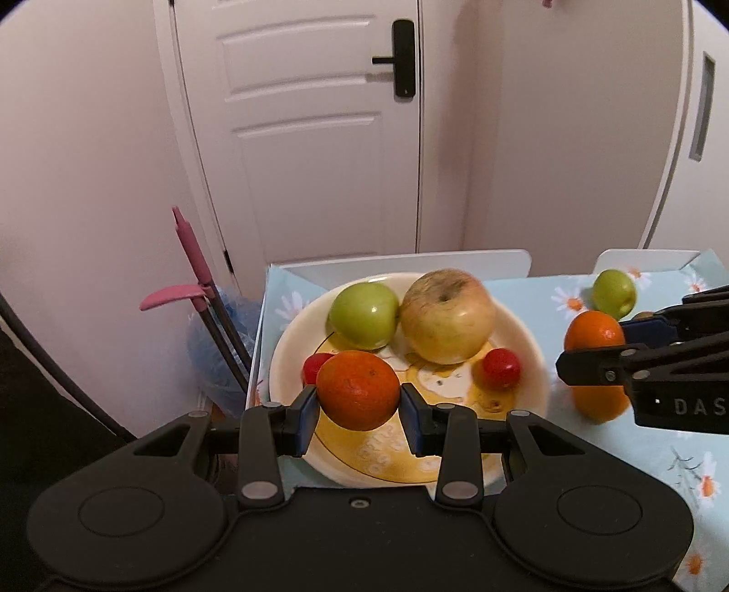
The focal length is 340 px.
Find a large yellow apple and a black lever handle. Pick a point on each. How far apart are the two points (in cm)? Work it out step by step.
Large yellow apple: at (446, 311), depth ≈ 22.7 cm
Black lever handle: at (403, 29), depth ≈ 75.3 cm
Difference in the image plane ≈ 86.4 cm
Depth difference = 75.3 - 22.7 = 52.6 cm
Distance = sqrt(difference in the image plane^2 + depth difference^2) = sqrt(86.4^2 + 52.6^2) = 101.2 cm
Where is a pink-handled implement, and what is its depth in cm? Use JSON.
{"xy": [186, 235], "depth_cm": 37.1}
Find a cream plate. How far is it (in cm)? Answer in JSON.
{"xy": [307, 334], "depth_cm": 27.2}
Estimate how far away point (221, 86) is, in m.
0.833
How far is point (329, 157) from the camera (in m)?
1.058
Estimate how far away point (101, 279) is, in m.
0.590
